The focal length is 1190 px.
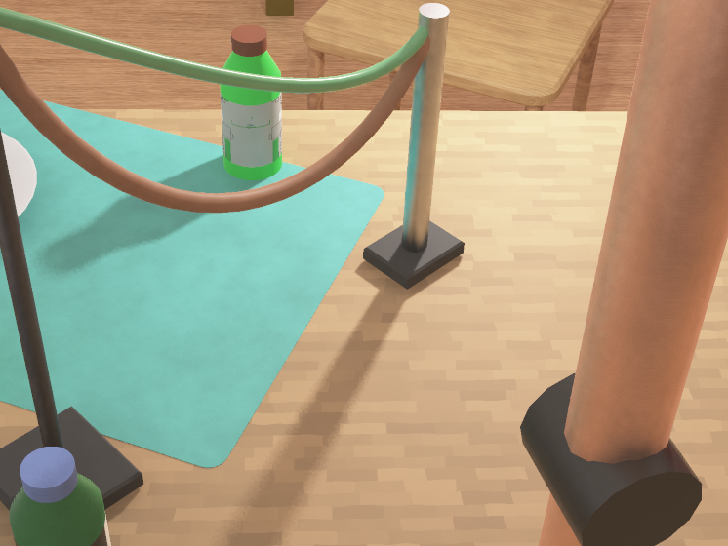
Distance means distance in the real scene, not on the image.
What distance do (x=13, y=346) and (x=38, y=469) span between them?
0.853 ft

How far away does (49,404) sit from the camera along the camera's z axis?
2.461 ft

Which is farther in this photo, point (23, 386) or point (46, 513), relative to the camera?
point (23, 386)

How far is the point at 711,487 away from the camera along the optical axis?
0.83 m

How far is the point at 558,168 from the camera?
110.0 cm

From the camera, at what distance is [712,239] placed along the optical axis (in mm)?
469

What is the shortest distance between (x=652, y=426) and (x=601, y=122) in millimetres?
664

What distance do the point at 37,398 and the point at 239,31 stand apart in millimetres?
394

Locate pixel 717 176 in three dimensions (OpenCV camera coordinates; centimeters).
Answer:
(13.2, -3.6, 44.5)

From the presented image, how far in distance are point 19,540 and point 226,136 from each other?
1.533 feet

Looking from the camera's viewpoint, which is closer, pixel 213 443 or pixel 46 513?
pixel 46 513

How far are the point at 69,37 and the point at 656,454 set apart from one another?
0.36 m

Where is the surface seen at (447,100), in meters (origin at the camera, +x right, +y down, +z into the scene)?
(0.185, -0.383, 2.651)

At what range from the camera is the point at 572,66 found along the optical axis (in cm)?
191.7

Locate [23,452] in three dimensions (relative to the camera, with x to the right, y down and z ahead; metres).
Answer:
(-0.230, 0.122, 0.806)

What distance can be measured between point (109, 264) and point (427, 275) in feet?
0.85

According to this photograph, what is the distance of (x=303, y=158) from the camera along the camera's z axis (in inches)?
43.19

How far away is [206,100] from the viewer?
102.98 inches

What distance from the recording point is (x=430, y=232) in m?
1.00

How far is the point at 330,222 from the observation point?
3.370 feet
